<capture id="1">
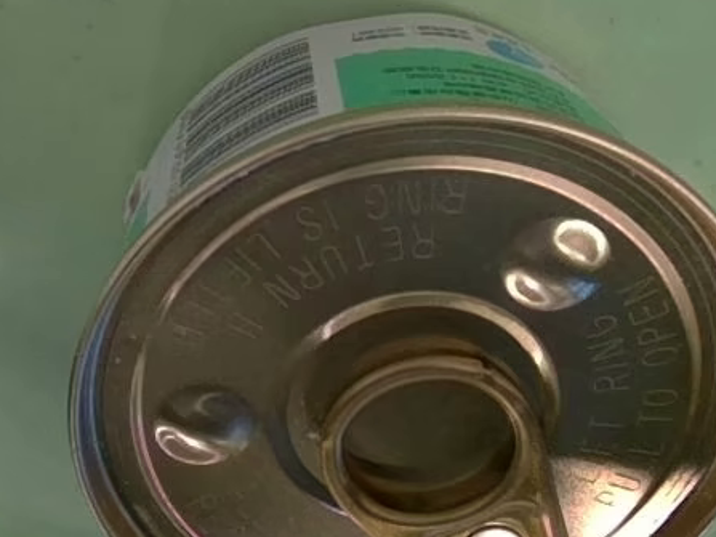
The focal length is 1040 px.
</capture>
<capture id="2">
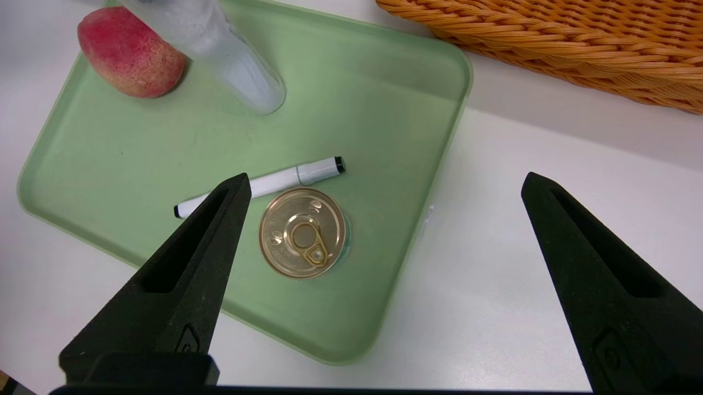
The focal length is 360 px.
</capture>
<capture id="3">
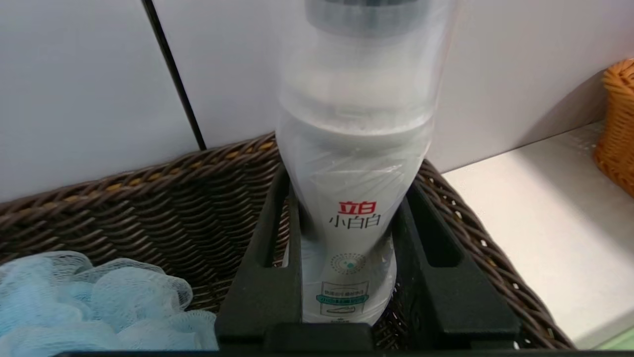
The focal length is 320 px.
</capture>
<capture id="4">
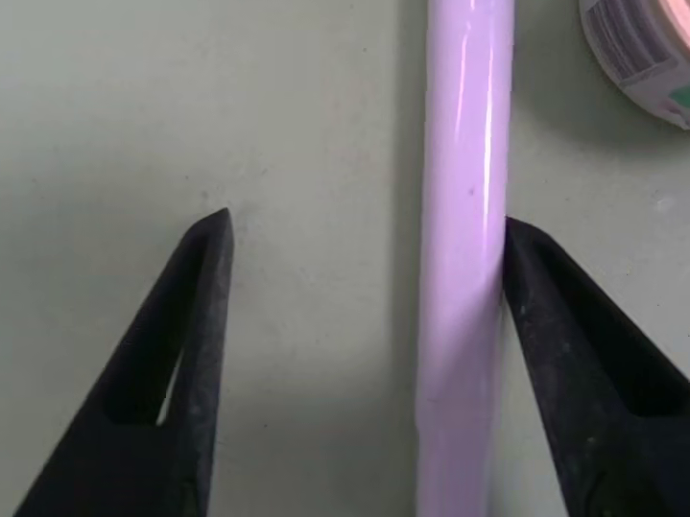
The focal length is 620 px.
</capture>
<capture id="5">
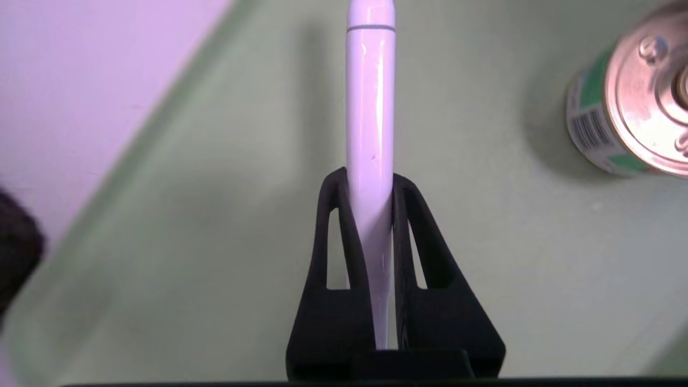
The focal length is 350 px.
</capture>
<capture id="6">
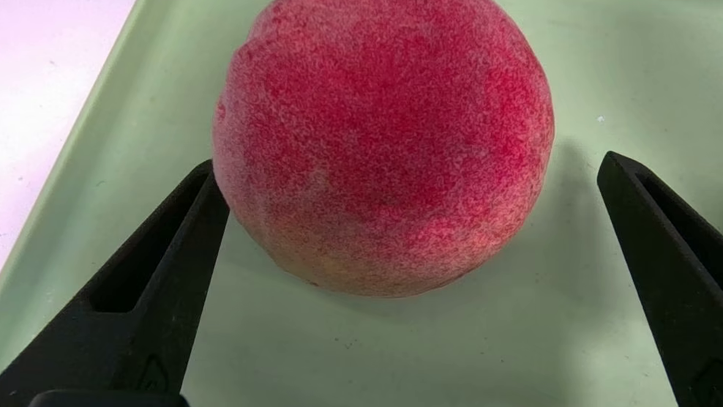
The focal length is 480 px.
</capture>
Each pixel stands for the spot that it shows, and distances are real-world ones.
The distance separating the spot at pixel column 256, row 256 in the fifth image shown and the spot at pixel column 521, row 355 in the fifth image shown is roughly 138 mm.
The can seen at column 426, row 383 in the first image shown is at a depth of 99 mm.
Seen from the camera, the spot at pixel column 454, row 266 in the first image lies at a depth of 94 mm.
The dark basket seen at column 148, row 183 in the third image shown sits 168 mm from the camera.
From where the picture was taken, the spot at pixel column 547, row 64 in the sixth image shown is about 147 mm away.
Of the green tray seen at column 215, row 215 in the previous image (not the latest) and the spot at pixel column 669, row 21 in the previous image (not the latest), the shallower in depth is the spot at pixel column 669, row 21 in the previous image (not the latest).
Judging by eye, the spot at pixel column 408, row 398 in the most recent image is 131 mm from the camera.
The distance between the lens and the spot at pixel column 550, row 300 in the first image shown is 97 mm.
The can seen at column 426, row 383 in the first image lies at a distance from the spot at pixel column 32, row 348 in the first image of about 59 mm.
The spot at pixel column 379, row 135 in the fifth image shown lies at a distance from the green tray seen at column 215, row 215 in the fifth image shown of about 111 mm.
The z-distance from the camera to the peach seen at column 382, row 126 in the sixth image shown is 73 mm.
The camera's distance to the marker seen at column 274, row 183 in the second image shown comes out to 290 mm.
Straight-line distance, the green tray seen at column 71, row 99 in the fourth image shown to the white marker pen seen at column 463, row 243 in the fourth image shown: 90 mm.
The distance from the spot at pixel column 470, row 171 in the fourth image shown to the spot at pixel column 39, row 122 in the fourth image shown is 94 mm.
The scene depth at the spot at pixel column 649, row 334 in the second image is 63 mm.
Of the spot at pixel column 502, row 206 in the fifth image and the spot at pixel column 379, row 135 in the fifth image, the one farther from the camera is the spot at pixel column 502, row 206 in the fifth image.
